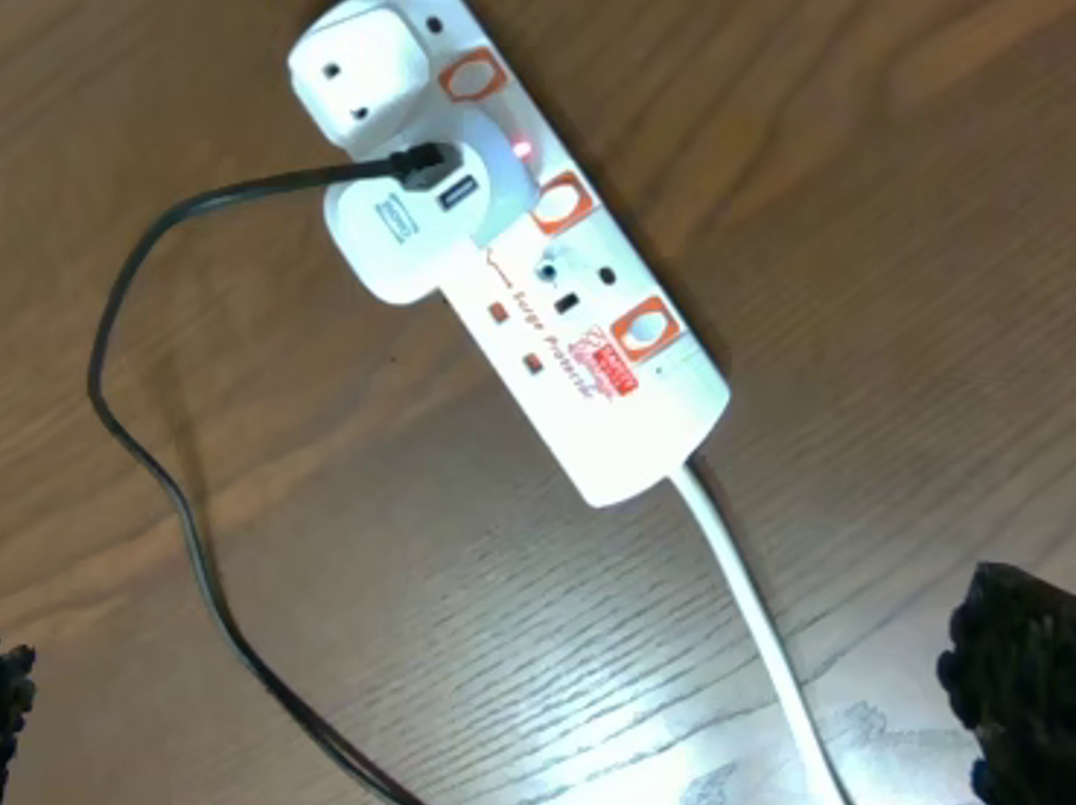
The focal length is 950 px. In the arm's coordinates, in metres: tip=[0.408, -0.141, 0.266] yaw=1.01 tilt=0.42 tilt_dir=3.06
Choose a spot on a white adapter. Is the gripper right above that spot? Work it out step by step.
White adapter: pixel (505, 237)
Spot straight below the gripper: (586, 390)
Gap right in the picture ≈ -0.029 m
Gap up in the picture ≈ 0.055 m
Picture right, in the arm's axes = (cos(yaw), sin(yaw)) = (cos(1.01), sin(1.01)) = (0.532, 0.847)
Picture up, in the arm's axes = (-sin(yaw), cos(yaw)) = (-0.847, 0.532)
Move = gap right × picture right + gap up × picture up = -0.029 × (0.532, 0.847) + 0.055 × (-0.847, 0.532) = (-0.062, 0.005) m
Goal = tip + move = (0.408, -0.141) + (-0.062, 0.005) = (0.346, -0.136) m
Distance to move = √((-0.062)² + 0.005²) = 0.062 m
Lined up (within 0.02 m)? 0.062 ≥ 0.02, so no
